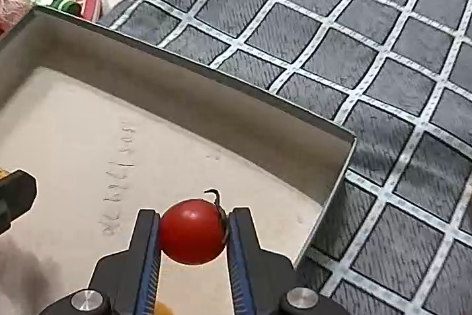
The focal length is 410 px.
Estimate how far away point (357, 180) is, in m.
0.185
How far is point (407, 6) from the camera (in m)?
0.235
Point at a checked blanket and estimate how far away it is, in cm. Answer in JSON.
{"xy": [432, 65], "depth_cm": 20.9}
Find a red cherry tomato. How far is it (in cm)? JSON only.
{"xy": [194, 231], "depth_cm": 11.0}
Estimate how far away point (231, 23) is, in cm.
25.2
